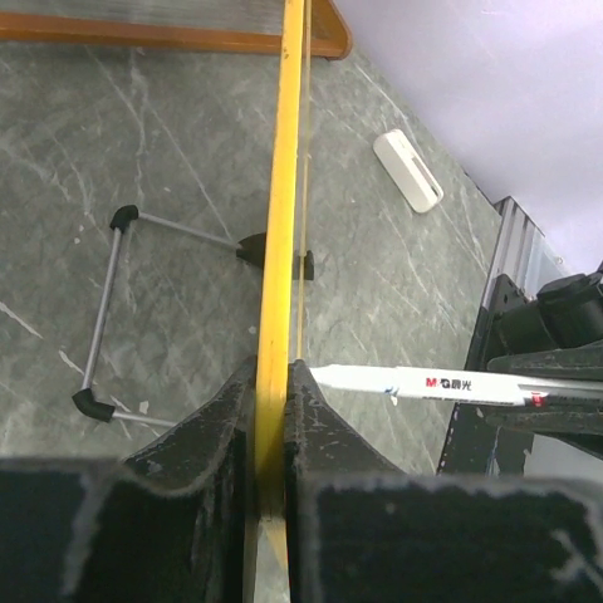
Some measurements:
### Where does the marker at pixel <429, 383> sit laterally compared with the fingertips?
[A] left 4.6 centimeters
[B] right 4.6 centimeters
B

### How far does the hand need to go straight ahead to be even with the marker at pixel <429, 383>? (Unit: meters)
0.007 meters

